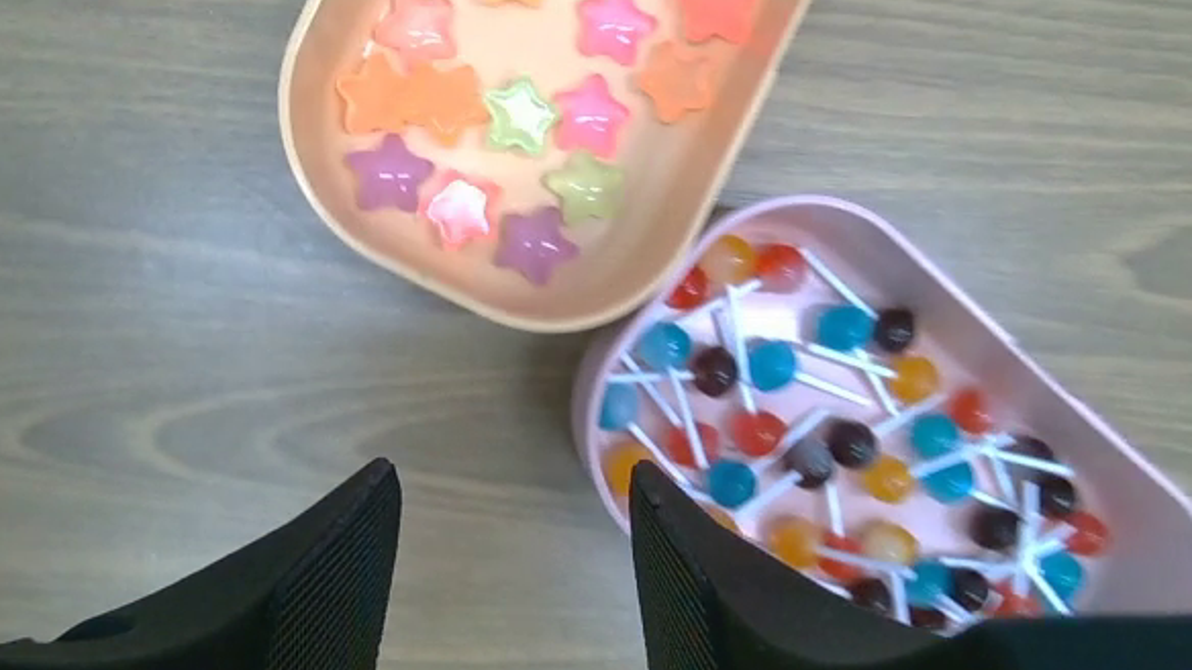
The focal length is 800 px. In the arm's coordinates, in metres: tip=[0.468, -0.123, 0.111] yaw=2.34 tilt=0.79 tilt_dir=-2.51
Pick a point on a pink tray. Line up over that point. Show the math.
Pink tray: pixel (1144, 570)
Going straight down, the gripper lands at: (482, 411)
Gap right in the image ~ 0.222 m
Gap up in the image ~ -0.058 m
Image right, in the arm's axes = (cos(yaw), sin(yaw)) = (cos(2.34), sin(2.34)) = (-0.696, 0.718)
Image up, in the arm's axes = (-sin(yaw), cos(yaw)) = (-0.718, -0.696)
Move = gap right * image right + gap up * image up = 0.222 * (-0.696, 0.718) + (-0.058) * (-0.718, -0.696) = (-0.113, 0.200) m
New position = tip + move = (0.468, -0.123) + (-0.113, 0.200) = (0.355, 0.077) m
Length of the move = sqrt((-0.113)**2 + 0.200**2) = 0.230 m
Lined up before moving (within 0.02 m)? 0.230 >= 0.02, so no
